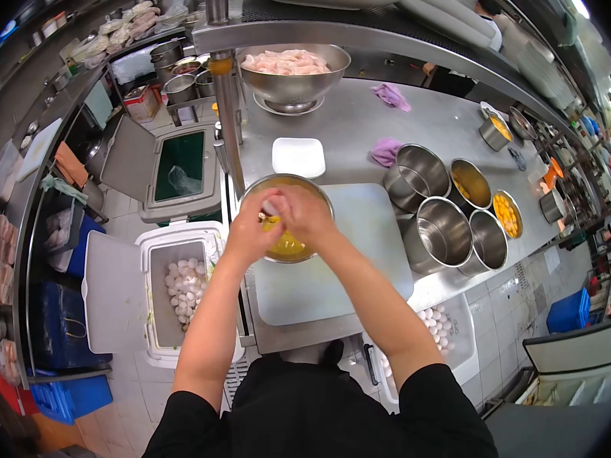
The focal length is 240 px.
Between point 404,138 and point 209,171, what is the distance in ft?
2.621

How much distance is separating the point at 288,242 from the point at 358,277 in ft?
0.710

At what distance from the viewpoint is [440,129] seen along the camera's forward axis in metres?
0.905

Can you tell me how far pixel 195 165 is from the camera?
115.2cm

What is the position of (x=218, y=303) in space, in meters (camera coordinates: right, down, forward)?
(-0.138, 0.118, 0.340)

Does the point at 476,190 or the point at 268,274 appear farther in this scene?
the point at 476,190

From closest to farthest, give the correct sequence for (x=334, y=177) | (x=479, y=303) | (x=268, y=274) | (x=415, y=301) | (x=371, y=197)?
(x=268, y=274) < (x=415, y=301) < (x=371, y=197) < (x=334, y=177) < (x=479, y=303)

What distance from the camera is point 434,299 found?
1.946ft

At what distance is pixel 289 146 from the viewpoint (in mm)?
655

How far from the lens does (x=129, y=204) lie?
61.47 inches

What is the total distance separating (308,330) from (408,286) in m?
0.279

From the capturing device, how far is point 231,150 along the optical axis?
1.266 feet

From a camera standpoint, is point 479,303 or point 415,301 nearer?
point 415,301

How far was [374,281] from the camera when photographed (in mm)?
361

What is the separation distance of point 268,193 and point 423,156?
545 millimetres

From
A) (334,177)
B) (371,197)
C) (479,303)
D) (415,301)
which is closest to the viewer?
(415,301)

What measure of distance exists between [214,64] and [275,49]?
2.318ft

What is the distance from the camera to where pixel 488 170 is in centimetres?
85.3

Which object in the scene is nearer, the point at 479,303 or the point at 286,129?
the point at 286,129

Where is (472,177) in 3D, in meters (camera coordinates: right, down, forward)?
(0.652, -0.204, 0.727)

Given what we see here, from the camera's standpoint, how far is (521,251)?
71.3 centimetres

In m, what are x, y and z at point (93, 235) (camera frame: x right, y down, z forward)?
(-0.688, 0.019, 0.527)

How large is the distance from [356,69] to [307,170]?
70.50 inches
